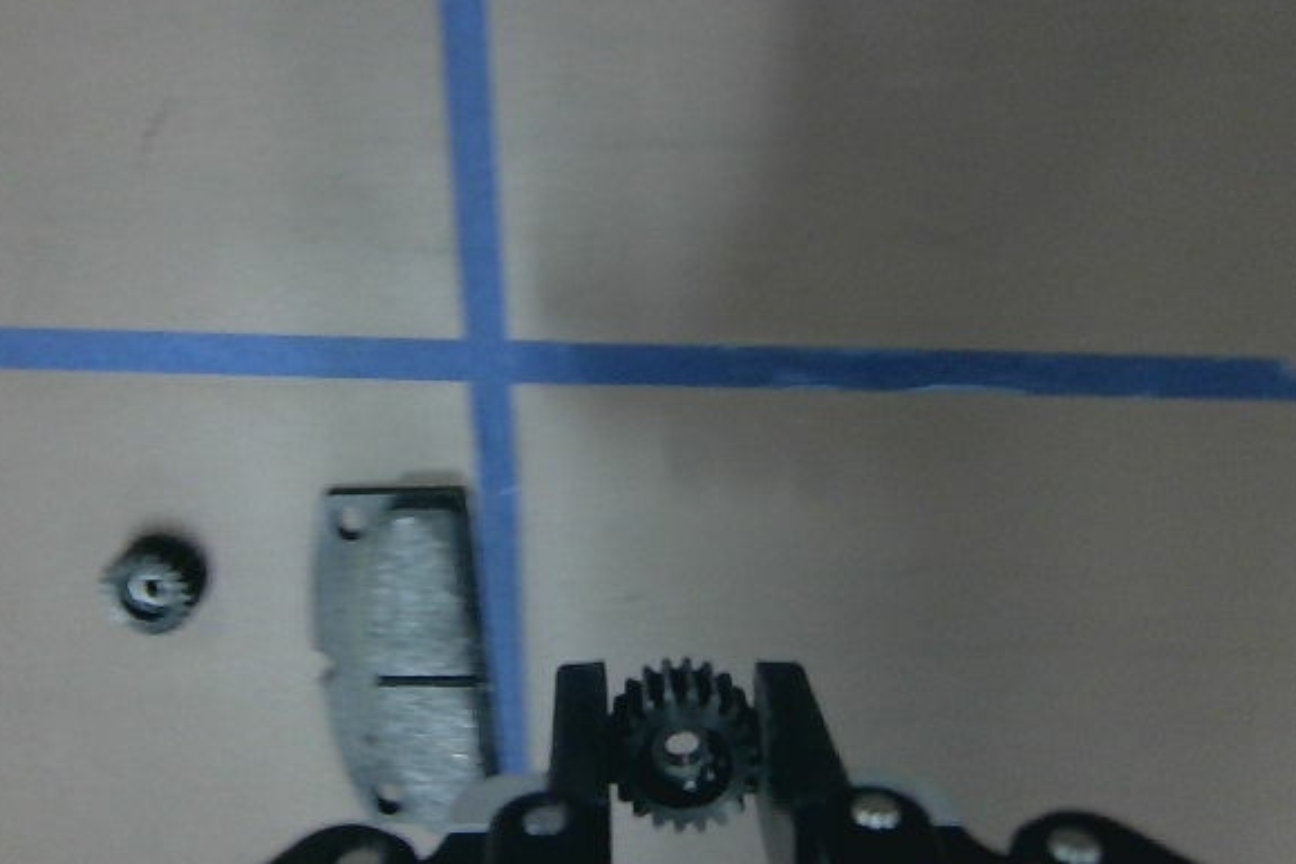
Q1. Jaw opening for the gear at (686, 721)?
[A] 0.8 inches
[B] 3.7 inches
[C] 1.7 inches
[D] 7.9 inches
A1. [A]

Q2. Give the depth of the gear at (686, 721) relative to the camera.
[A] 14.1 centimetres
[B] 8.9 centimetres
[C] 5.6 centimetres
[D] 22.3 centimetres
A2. [A]

